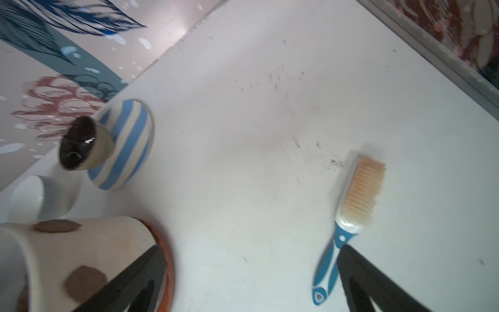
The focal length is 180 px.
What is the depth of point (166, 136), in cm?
38.1
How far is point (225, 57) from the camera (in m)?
0.380
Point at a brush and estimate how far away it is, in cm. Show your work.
Position in the image: (354, 212)
Edges: (326, 299), (371, 159)
Size in the image = sqrt((371 - 326)**2 + (299 - 159)**2) = 147 px
Actual size ~ 17.9 cm
Distance = focal length * actual size / size in the image = 180 * 17.9 / 147 = 21.9 cm
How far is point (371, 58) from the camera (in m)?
0.285
